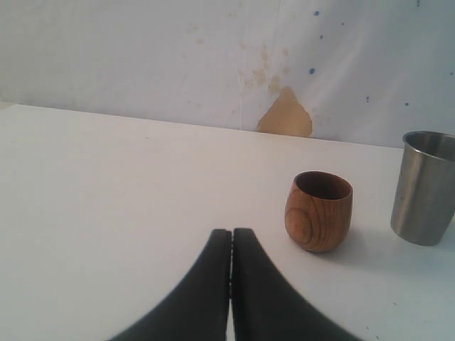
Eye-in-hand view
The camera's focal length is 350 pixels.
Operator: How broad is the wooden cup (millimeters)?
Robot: approximately 60 millimetres
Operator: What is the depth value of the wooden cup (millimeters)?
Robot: approximately 306 millimetres
